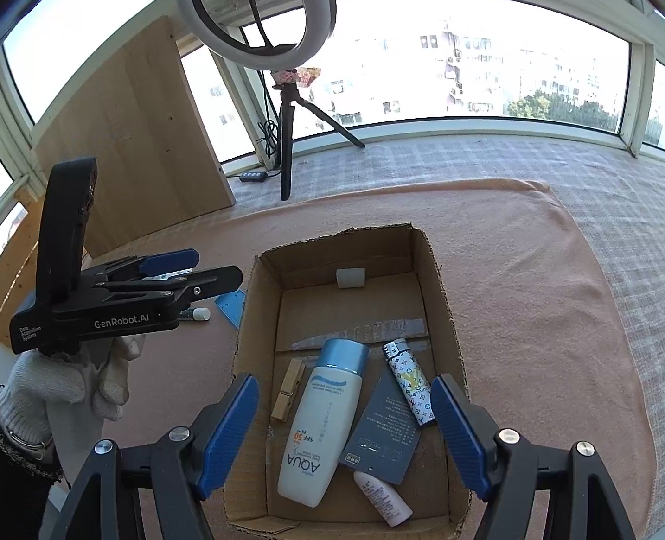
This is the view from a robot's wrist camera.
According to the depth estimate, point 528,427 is seventeen centimetres from the camera.
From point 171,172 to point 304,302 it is thirty-nine centimetres.
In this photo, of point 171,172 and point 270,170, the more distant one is point 270,170.
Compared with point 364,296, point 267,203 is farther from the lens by eighteen centimetres.
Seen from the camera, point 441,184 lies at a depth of thirty-nine centimetres.
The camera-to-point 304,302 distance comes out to thirty-one centimetres.
